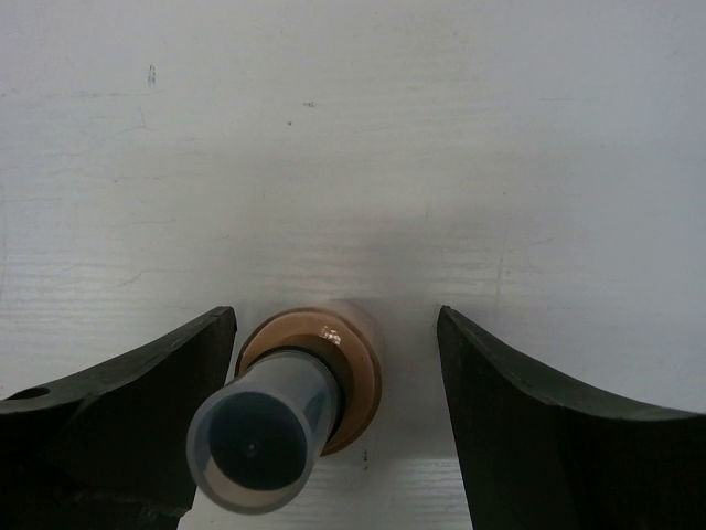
the upright beige foundation bottle at (314, 380)–point (265, 440) distance: 1.6 cm
depth of the upright beige foundation bottle at (314, 380): 8.3 cm
point (265, 440) distance to camera: 7.0 cm
depth of point (238, 63): 16.1 cm
closest to lens, point (97, 177) or point (53, 398): point (53, 398)
depth to point (659, 41): 14.8 cm
Euclidean point (659, 41)–point (121, 210): 20.3 cm
